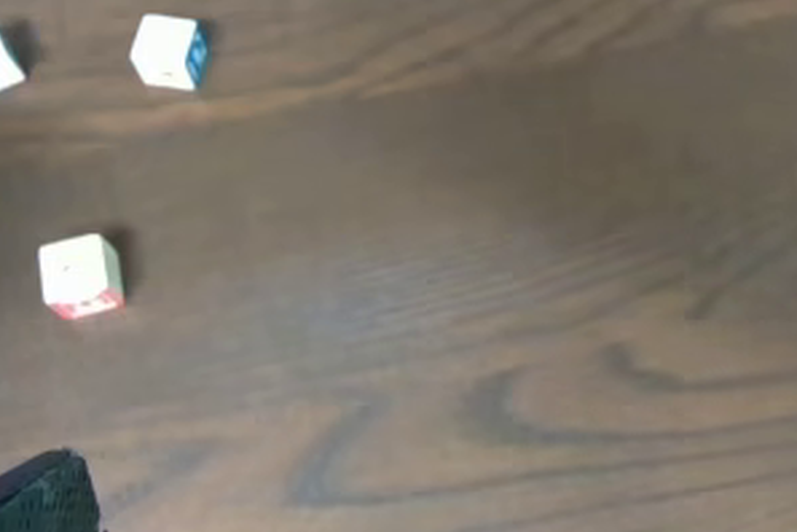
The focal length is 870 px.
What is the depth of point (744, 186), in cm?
51.3
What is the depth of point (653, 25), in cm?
55.7
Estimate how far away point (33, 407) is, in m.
0.435
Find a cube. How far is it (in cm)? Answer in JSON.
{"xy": [170, 49], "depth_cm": 49.2}
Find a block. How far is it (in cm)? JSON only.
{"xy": [79, 259], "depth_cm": 43.6}
